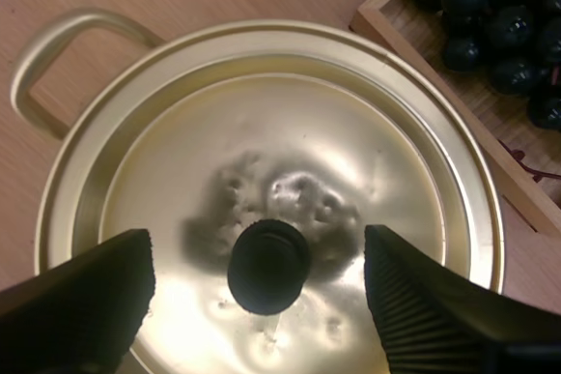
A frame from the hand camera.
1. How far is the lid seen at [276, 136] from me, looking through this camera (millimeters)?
140 mm
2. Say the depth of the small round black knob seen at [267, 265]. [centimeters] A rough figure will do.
11 cm
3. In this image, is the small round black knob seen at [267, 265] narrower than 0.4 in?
no
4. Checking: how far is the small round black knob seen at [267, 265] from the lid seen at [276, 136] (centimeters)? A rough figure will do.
5 cm
